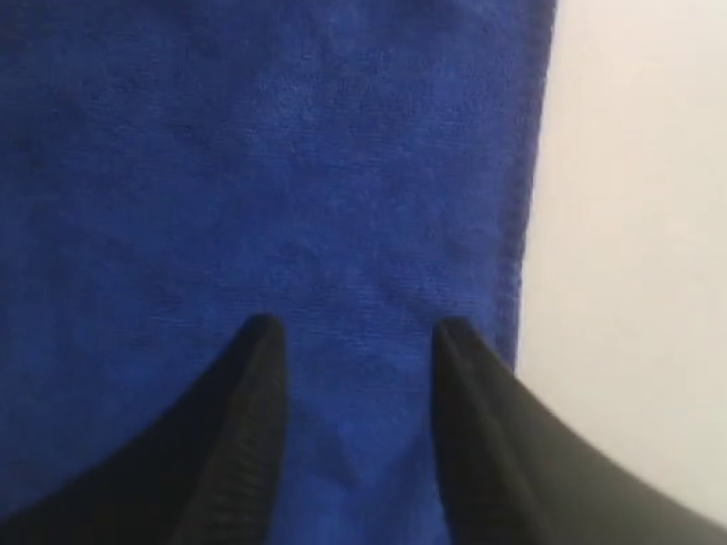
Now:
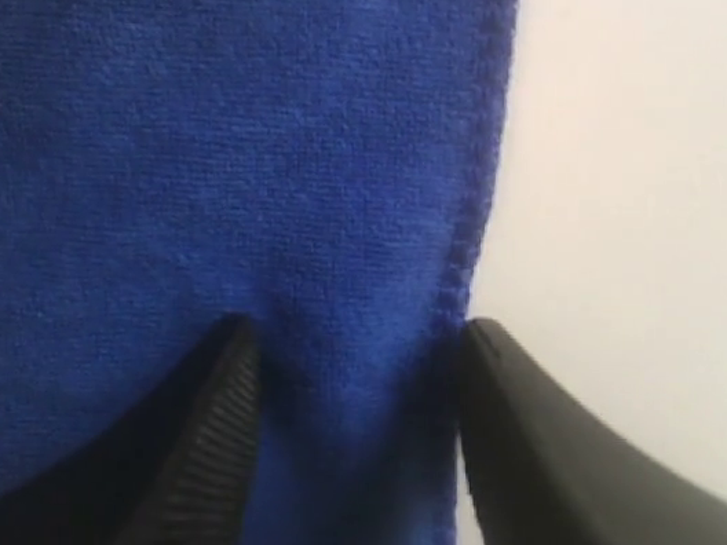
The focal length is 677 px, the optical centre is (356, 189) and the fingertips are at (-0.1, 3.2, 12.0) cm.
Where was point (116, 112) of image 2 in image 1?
[279, 144]
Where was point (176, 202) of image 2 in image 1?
[316, 208]
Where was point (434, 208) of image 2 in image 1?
[490, 217]
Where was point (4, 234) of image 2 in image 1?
[199, 224]
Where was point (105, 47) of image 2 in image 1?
[276, 101]
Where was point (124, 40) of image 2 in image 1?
[288, 96]
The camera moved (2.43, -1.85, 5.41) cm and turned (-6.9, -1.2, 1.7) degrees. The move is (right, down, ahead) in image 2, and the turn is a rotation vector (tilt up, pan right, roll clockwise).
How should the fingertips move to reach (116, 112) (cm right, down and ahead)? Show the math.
Match in image 1: (279, 144)
Lens distortion: small
Corrected for the turn = (279, 144) rotated by (6.9, 1.2, -1.7) degrees = (290, 63)
Parallax in x = 290 − 116 = 174 px
Pixels from centre = 290 − 356 = -66 px
Depth = (focal length × move right − pixels from centre × move ahead) / parallax = (677 × 2.43 − (-66) × 5.41) / 174 = (1645.11 − (-357.06)) / 174 = 2002.17 / 174 = 11.5 cm
Right of the camera = (x − centre x) × depth / focal length = (116 − 356) × 11.5 / 677 = -4.1 cm
Down from the camera = (y − centre y) × depth / focal length = (112 − 189) × 11.5 / 677 = -1.3 cm
From the fingertips = (right, down, depth) − fingertips = (-4.1, -1.3, 11.5) − (-0.1, 3.2, 12.0) = (-4.0, -4.5, -0.5) cm
If I closed now, would that point be between the fingertips? no
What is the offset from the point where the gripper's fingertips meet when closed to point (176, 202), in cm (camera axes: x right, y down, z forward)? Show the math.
Match in image 1: (316, 208)
Lens distortion: small
Corrected for the turn = (316, 208) rotated by (6.9, 1.2, -1.7) degrees = (329, 127)
Parallax in x = 329 − 176 = 153 px
Pixels from centre = 329 − 356 = -27 px
Depth = (focal length × move right − pixels from centre × move ahead) / parallax = (677 × 2.43 − (-27) × 5.41) / 153 = (1645.11 − (-146.07)) / 153 = 1791.18 / 153 = 11.7 cm
Right of the camera = (x − centre x) × depth / focal length = (176 − 356) × 11.7 / 677 = -3.1 cm
Down from the camera = (y − centre y) × depth / focal length = (202 − 189) × 11.7 / 677 = 0.2 cm
From the fingertips = (right, down, depth) − fingertips = (-3.1, 0.2, 11.7) − (-0.1, 3.2, 12.0) = (-3.0, -3.0, -0.3) cm
If I closed now, would that point be between the fingertips? no
